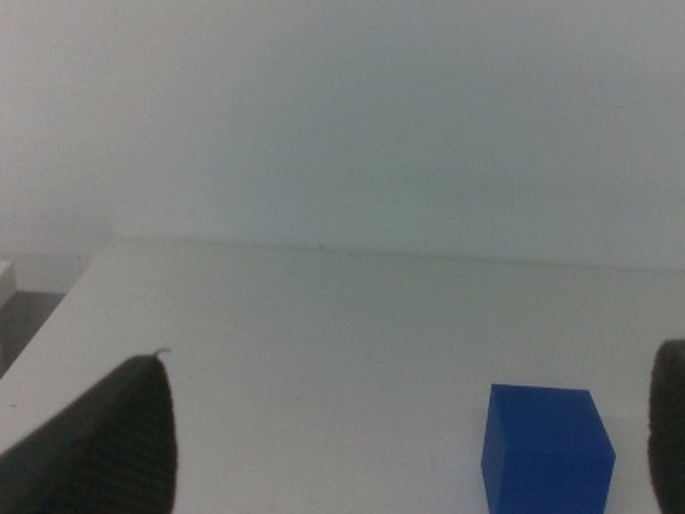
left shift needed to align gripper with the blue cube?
No
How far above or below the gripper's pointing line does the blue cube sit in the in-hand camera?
15.7 centimeters down
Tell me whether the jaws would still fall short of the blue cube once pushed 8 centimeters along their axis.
Yes
